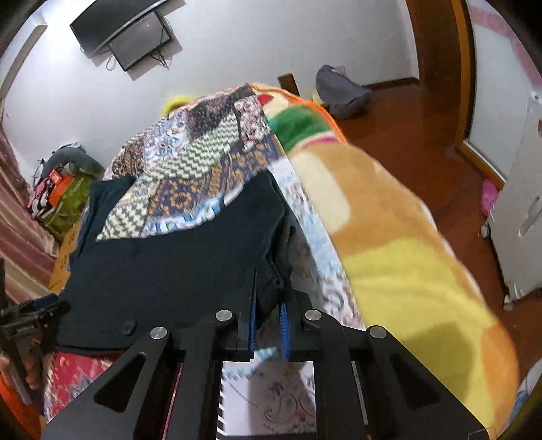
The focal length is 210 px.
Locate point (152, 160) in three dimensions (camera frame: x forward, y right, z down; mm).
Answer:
(619, -382, -216)

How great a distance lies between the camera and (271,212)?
178 mm

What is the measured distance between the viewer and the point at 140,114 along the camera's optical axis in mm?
1192

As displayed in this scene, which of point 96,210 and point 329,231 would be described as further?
point 96,210

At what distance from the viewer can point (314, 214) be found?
17.7cm

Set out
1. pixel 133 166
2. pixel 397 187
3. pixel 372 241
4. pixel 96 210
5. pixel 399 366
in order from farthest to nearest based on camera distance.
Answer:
pixel 133 166
pixel 96 210
pixel 397 187
pixel 372 241
pixel 399 366

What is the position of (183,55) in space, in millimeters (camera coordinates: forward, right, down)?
(976, -536, -1121)

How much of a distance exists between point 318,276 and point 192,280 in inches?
4.36

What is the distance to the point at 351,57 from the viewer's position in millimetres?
1160

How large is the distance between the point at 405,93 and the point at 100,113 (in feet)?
8.116

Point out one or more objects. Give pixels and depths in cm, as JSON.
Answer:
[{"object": "pants", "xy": [176, 267], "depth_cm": 19.8}]

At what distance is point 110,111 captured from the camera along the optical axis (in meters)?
1.079

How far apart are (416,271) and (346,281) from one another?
0.188 feet

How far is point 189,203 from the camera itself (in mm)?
349

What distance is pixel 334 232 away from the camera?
159mm

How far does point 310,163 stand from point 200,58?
1401 millimetres

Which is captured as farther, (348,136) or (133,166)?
(348,136)

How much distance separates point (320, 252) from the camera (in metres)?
0.152
